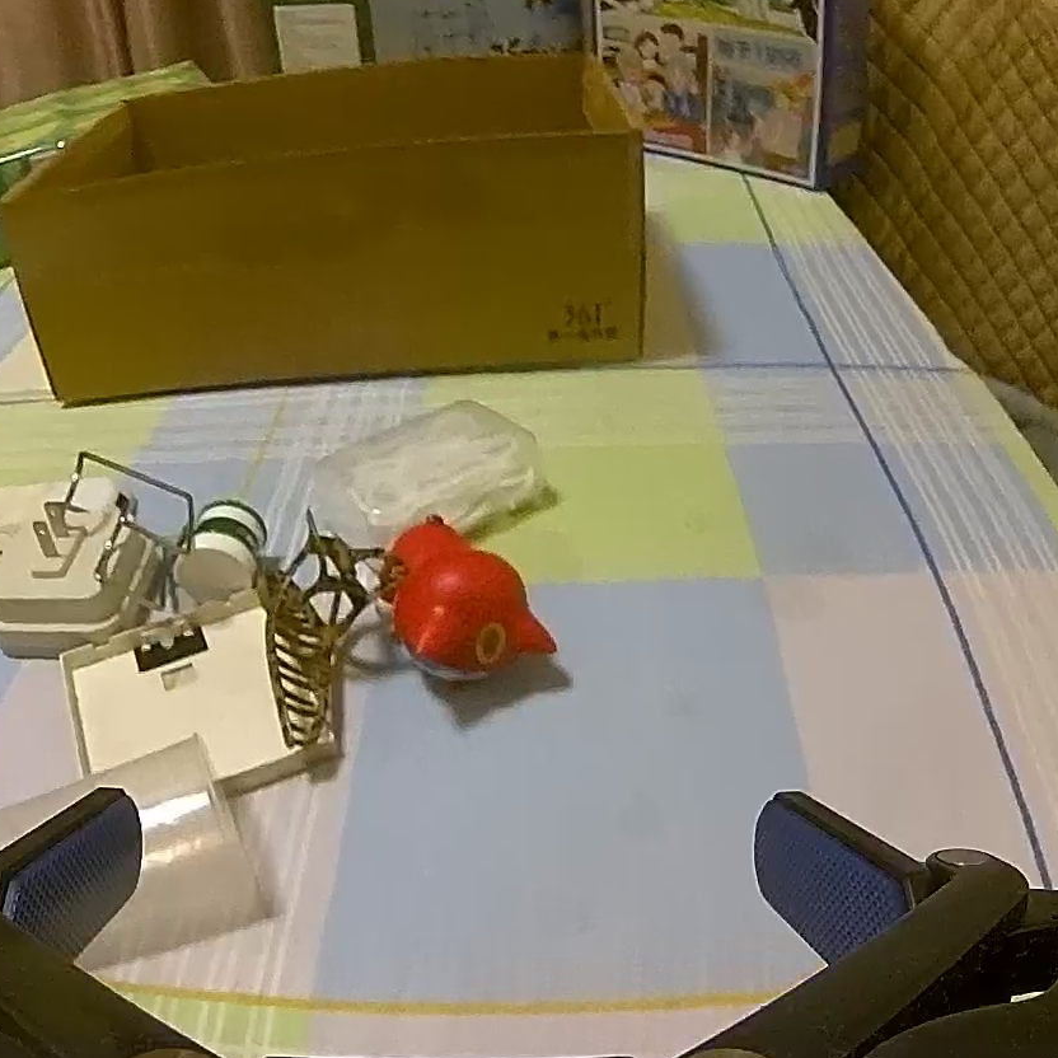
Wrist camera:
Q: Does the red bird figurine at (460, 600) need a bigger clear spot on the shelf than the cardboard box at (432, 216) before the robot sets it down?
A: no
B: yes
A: A
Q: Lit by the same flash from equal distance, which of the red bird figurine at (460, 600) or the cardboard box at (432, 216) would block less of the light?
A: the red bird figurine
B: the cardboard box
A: A
